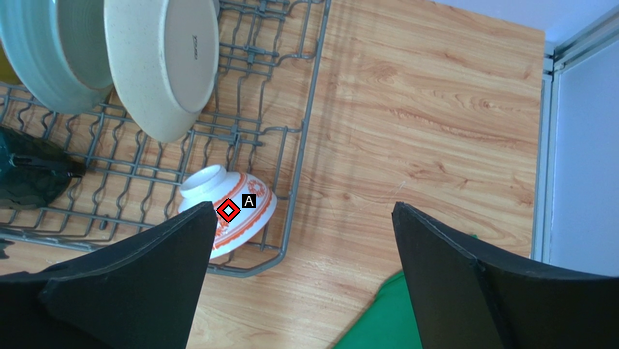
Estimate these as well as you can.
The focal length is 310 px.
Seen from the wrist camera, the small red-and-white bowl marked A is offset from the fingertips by 7 cm left.
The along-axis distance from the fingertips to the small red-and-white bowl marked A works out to 8 cm.
